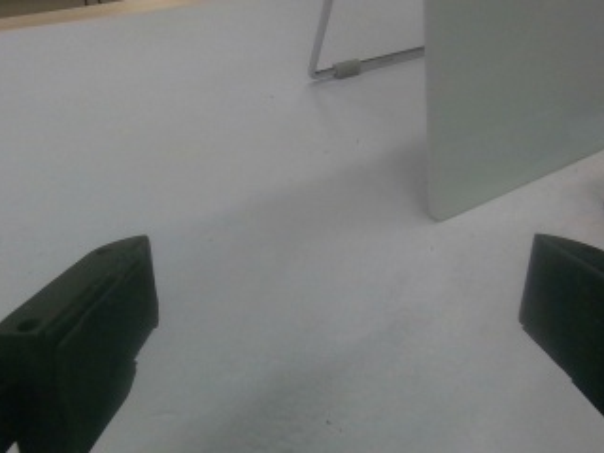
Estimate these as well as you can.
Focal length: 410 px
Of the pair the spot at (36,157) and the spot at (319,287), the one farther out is the spot at (36,157).
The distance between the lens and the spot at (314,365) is 0.145m.
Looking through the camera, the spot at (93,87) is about 0.270m away.
